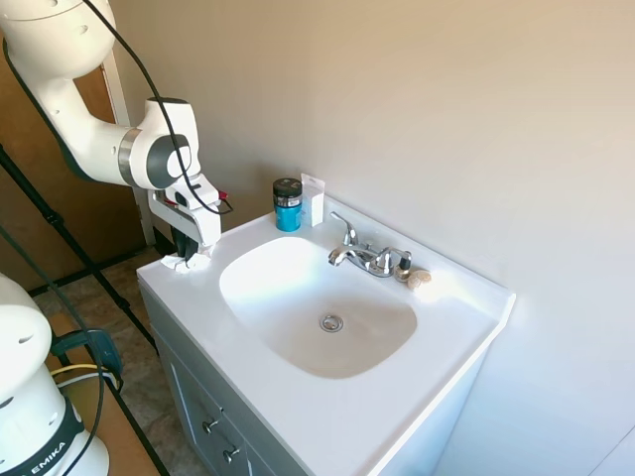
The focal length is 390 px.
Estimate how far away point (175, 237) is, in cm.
82.1
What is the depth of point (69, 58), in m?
0.423
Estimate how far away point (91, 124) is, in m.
0.606
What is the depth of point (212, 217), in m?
0.723
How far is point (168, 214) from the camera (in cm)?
78.7
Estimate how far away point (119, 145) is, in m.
0.590
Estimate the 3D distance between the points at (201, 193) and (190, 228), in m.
0.081
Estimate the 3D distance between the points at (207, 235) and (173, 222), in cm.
10.8
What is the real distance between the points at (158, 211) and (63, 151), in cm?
23.7
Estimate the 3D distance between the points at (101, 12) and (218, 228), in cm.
39.4
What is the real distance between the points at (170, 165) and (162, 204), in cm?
20.1
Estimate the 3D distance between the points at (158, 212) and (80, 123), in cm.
26.0
